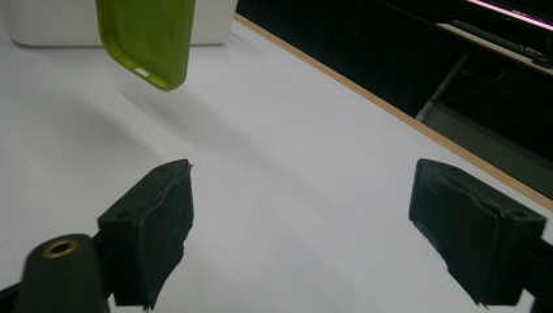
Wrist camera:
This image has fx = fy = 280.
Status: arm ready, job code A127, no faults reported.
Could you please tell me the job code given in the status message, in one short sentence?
The job code is A127.
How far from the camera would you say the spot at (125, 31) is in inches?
8.2
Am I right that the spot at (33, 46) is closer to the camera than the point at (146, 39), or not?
no
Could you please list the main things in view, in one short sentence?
I can see a green tray-like object, a white object behind it, a white table, two dark gripper fingers and a keyboard.
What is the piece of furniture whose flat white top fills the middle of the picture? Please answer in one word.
Table
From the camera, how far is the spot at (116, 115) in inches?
9.7
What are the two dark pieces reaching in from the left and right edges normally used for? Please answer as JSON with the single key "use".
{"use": "gripping objects"}
